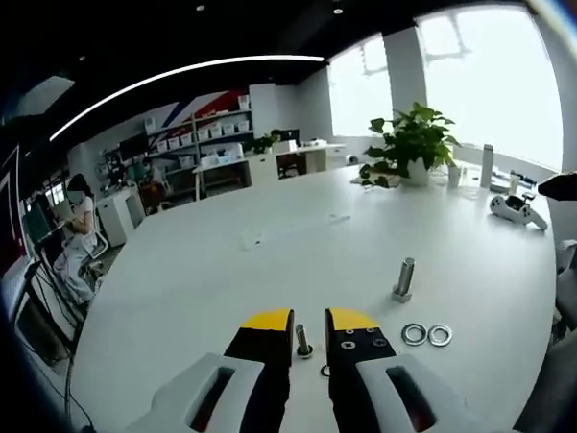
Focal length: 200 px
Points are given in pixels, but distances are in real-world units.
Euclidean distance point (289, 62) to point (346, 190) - 483.1cm
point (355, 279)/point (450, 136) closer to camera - point (355, 279)
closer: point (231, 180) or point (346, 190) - point (346, 190)
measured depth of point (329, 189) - 79.7cm
